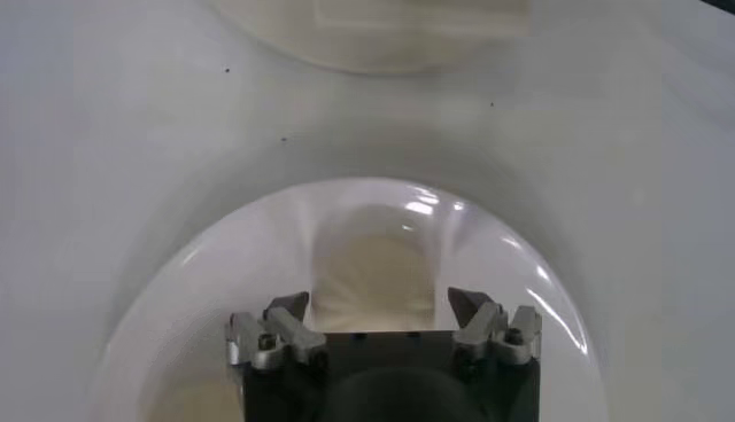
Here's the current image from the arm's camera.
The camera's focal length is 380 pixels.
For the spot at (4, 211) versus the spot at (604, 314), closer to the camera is the spot at (4, 211).
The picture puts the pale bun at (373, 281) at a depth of 26 centimeters.
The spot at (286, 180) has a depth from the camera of 26 centimeters.
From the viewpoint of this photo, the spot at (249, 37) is 26 centimeters away.
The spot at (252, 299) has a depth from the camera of 24 centimeters.
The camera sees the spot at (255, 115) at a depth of 26 centimeters.
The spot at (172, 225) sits 25 centimeters from the camera.
